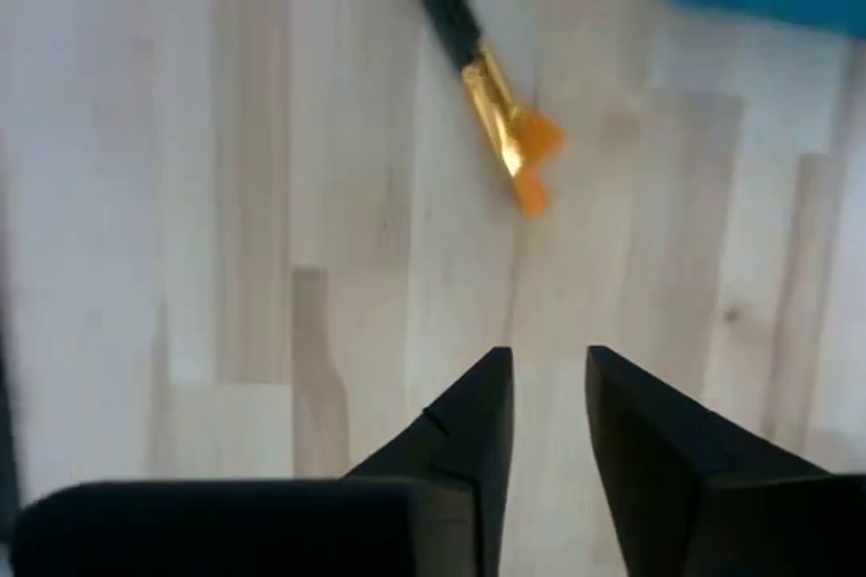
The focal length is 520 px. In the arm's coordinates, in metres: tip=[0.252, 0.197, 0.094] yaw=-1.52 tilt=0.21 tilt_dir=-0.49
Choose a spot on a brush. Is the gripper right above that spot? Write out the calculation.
Brush: at (525, 137)
Spot straight below the gripper: (507, 282)
Offset right in the picture ≈ 0.006 m
Offset up in the picture ≈ 0.058 m
Picture right, in the arm's axes = (cos(yaw), sin(yaw)) = (cos(-1.52), sin(-1.52)) = (0.051, -0.999)
Picture up, in the arm's axes = (-sin(yaw), cos(yaw)) = (0.999, 0.051)
Move = offset right × picture right + offset up × picture up = 0.006 × (0.051, -0.999) + 0.058 × (0.999, 0.051) = (0.058, -0.003) m
Target = tip + move = (0.252, 0.197) + (0.058, -0.003) = (0.310, 0.194) m
Distance to move = √(0.058² + (-0.003)²) = 0.058 m
Lined up (within 0.02 m)? 0.058 ≥ 0.02, so no
